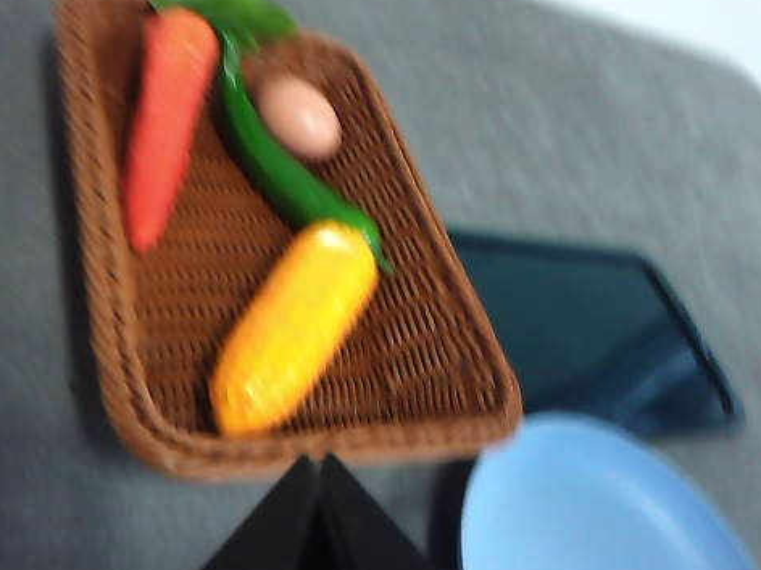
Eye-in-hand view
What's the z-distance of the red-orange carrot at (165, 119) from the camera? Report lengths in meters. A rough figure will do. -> 0.38 m.
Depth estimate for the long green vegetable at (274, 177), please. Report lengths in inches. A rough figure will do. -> 17 in.
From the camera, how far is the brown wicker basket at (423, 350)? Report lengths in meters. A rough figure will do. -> 0.39 m.
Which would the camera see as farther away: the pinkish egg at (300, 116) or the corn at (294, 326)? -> The pinkish egg.
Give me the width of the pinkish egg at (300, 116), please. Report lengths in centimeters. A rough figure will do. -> 4 cm.
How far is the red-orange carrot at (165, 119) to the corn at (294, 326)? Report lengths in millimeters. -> 137 mm.
